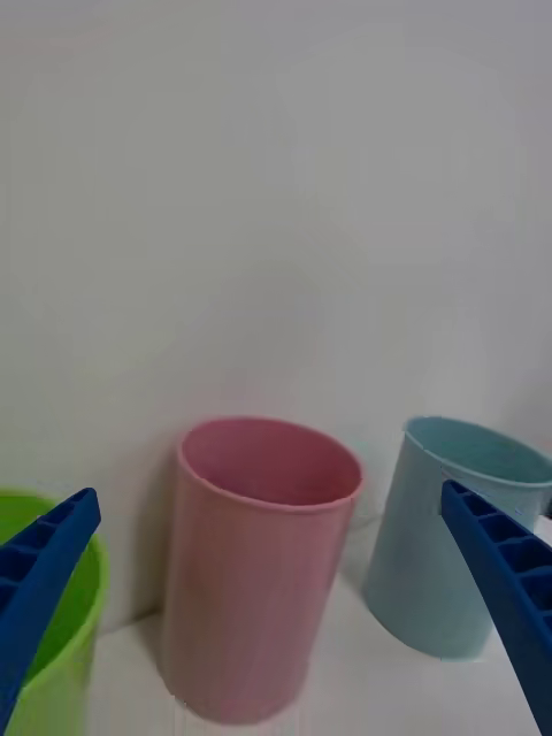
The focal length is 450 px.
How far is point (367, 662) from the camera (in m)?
0.466
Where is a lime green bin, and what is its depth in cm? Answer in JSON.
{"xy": [56, 667], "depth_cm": 18.3}
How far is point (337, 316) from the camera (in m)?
0.524
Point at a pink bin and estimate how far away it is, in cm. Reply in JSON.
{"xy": [252, 575], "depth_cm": 34.2}
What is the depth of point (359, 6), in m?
0.431
